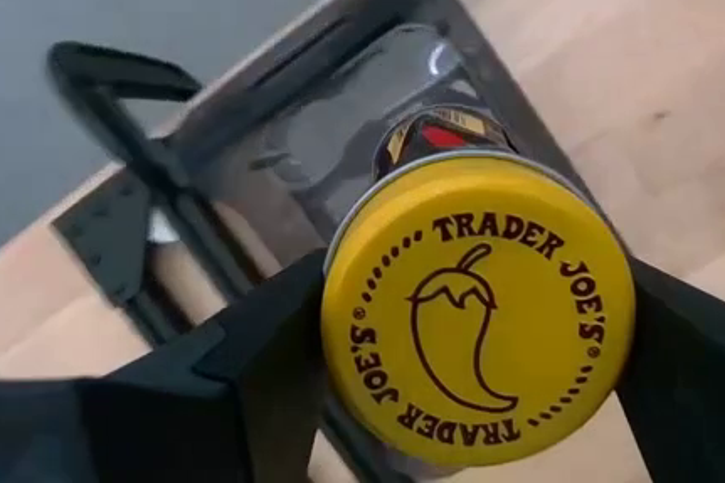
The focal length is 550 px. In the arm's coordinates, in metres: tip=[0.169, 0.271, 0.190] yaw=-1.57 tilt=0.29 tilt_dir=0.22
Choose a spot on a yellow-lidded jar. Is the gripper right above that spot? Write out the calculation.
Yellow-lidded jar: pixel (476, 305)
Spot straight below the gripper: (463, 281)
Error right in the image: about 0.001 m
Error up in the image: about 0.004 m
Image right, in the arm's axes = (cos(yaw), sin(yaw)) = (cos(-1.57), sin(-1.57)) = (0.001, -1.000)
Image up, in the arm's axes = (-sin(yaw), cos(yaw)) = (1.000, 0.001)
Move = error right * image right + error up * image up = 0.001 * (0.001, -1.000) + 0.004 * (1.000, 0.001) = (0.004, -0.001) m
Goal = tip + move = (0.169, 0.271) + (0.004, -0.001) = (0.173, 0.270) m
Distance to move = sqrt(0.004^2 + (-0.001)^2) = 0.004 m
Lined up (within 0.02 m)? 0.004 < 0.02, so yes
